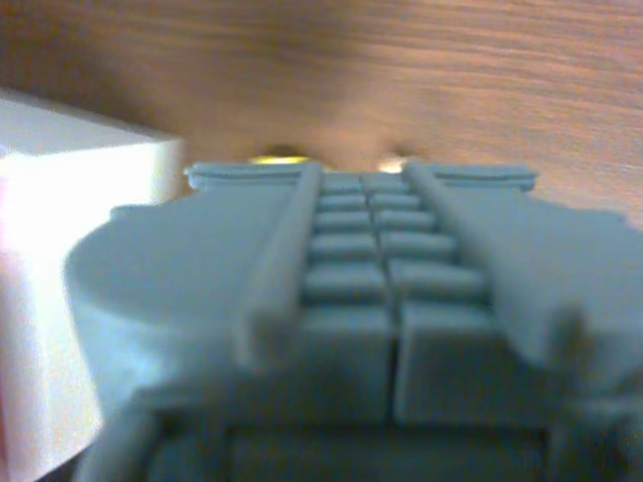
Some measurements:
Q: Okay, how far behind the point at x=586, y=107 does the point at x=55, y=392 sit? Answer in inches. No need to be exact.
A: 2 inches.
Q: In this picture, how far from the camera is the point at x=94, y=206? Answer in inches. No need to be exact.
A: 8 inches.
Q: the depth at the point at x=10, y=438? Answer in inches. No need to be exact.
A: 10 inches.
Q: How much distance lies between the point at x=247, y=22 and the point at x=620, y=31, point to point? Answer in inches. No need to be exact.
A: 6 inches.
